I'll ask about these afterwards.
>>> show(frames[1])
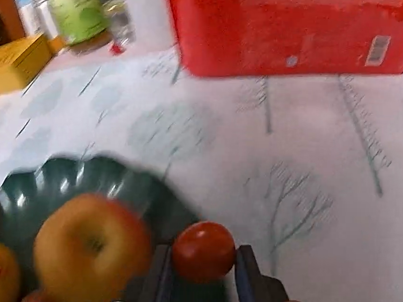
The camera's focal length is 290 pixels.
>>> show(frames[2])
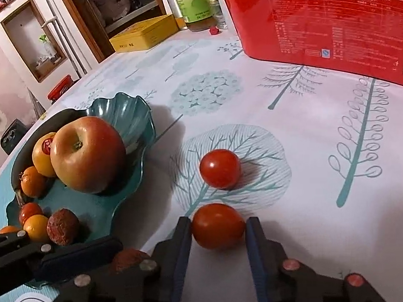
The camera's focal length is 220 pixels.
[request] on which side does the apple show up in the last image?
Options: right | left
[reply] left
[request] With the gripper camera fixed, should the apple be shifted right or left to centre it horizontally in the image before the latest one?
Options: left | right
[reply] right
